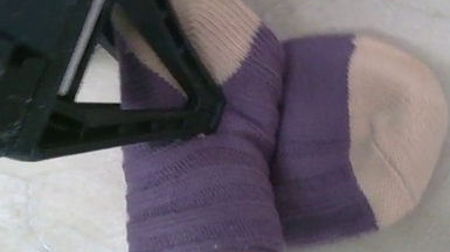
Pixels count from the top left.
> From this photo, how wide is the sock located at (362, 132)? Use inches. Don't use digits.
two inches
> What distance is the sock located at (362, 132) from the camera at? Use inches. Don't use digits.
six inches
